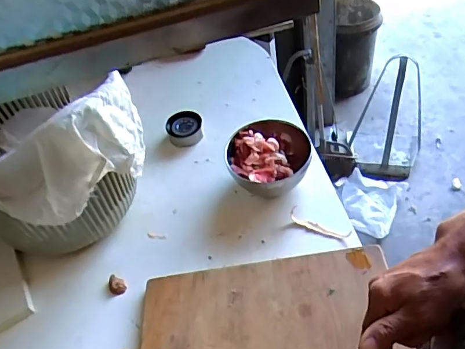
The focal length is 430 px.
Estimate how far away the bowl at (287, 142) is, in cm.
70.9
